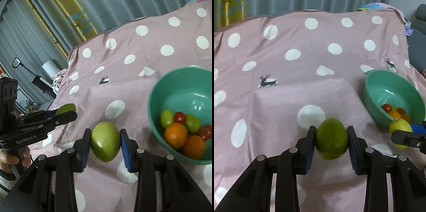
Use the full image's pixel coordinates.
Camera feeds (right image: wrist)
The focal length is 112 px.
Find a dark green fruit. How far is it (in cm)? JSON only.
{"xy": [331, 137], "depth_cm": 9.5}
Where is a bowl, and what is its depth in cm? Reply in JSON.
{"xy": [376, 77], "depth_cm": 32.9}
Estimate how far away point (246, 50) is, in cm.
35.8
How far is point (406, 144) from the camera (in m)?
0.107
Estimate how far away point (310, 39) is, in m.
0.464
